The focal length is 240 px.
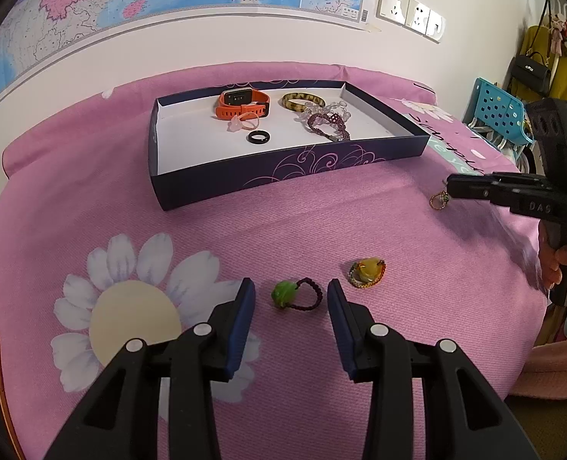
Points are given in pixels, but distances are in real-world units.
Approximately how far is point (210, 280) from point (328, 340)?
0.241 ft

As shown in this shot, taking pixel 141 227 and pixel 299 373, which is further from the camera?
pixel 141 227

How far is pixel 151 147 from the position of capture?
0.528ft

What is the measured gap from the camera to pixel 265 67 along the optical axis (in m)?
0.335

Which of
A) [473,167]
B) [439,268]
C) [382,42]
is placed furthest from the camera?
[382,42]

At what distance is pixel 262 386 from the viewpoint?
0.095m

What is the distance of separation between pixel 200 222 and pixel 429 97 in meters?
0.688

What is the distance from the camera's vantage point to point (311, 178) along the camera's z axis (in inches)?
7.74

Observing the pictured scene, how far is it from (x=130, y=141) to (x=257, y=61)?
0.260 metres

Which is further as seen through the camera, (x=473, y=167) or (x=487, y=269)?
(x=473, y=167)

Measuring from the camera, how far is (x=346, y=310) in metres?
0.091

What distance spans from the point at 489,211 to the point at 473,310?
6.06 inches

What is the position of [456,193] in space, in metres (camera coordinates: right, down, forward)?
(0.159, -0.033, 0.172)

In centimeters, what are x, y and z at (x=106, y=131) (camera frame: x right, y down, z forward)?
(-26.1, -14.2, 24.8)

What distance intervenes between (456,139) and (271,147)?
359 millimetres

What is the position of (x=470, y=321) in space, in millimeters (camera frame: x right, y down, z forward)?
(132, 67, 119)

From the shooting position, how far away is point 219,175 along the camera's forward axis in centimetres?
15.9

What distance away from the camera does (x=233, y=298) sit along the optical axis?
12.4cm

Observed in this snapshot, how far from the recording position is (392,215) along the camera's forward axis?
17.8 cm

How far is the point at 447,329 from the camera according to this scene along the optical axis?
116 millimetres

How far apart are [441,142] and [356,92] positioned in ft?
0.527

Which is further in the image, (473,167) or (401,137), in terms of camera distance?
(473,167)

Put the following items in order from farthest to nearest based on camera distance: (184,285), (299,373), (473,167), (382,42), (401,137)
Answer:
1. (382,42)
2. (473,167)
3. (401,137)
4. (184,285)
5. (299,373)
